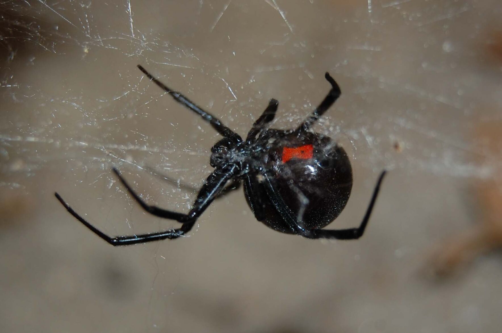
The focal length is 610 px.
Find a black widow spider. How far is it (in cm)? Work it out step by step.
Position in the image: (268, 178)
Edges: (58, 195), (384, 170)
Size in pixels = √((384 - 58)² + (195 - 170)²) = 327 px
True size ≈ 2.7 cm
Depth = focal length · true size / size in pixels = 610 · 2.7 / 327 = 5.0 cm
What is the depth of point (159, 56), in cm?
5.2
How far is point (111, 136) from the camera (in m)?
0.06
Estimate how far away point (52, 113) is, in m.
0.06
